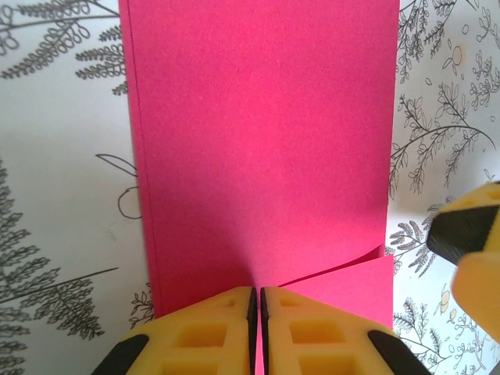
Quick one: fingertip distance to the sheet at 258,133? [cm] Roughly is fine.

approximately 5 centimeters

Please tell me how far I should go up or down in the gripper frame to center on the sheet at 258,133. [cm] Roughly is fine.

up by 5 centimeters

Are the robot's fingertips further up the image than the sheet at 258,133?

no

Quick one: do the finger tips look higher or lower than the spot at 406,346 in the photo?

higher

